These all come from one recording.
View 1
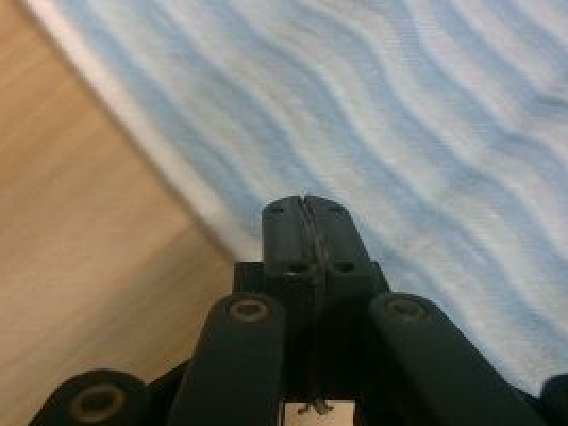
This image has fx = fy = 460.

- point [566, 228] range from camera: 15.0 cm.
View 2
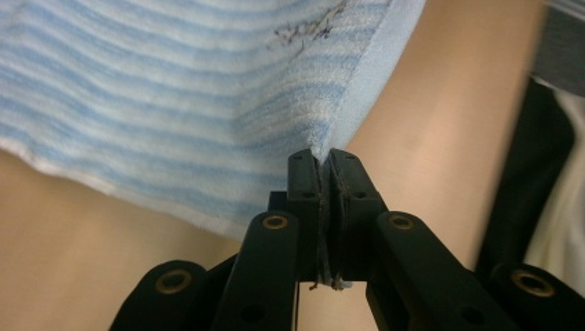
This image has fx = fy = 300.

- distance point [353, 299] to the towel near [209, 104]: 18.9 cm.
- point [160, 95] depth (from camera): 24.6 cm.
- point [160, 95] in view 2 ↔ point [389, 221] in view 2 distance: 23.0 cm.
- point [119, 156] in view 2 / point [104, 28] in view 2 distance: 11.3 cm.
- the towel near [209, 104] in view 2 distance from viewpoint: 24.4 cm.
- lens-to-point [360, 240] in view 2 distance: 8.1 cm.
